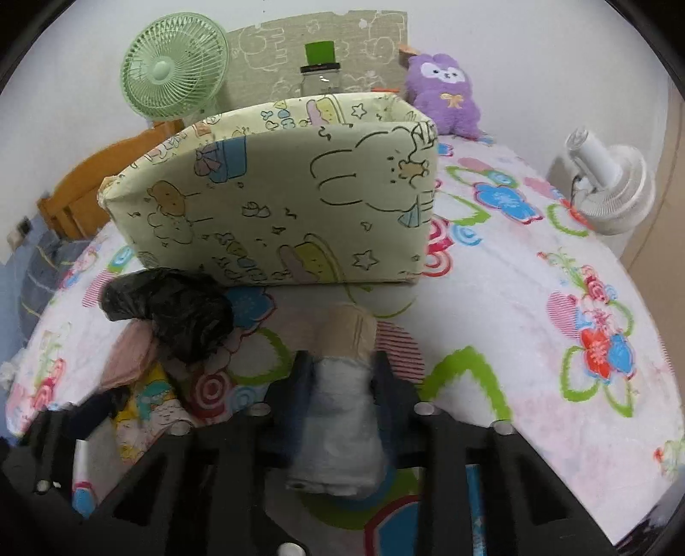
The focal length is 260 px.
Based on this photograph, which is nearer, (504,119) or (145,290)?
(145,290)

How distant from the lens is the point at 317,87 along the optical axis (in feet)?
1.169

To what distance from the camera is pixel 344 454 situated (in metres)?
0.083

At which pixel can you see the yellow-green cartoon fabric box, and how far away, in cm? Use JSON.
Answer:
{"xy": [278, 205], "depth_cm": 11.8}

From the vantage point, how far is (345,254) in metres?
0.141

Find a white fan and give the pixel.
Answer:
(608,187)

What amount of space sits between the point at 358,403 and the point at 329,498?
0.153ft

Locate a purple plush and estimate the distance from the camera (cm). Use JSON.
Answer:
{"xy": [441, 94], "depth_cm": 35.2}

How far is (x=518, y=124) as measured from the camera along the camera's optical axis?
1.495 feet

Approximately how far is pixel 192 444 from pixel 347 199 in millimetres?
113

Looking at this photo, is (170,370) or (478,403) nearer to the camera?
(478,403)

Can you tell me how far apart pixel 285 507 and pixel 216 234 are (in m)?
0.143

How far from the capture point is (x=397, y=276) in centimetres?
15.3

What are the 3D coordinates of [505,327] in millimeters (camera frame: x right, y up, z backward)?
(98, -21, -133)

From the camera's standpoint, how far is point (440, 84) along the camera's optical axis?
13.63 inches

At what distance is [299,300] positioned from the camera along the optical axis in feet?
0.529

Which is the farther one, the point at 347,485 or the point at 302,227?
the point at 302,227

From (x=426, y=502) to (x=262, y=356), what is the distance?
0.113 meters

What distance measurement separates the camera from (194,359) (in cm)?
12.7

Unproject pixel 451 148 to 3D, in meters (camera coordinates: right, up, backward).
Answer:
(0.173, 0.227, -0.342)
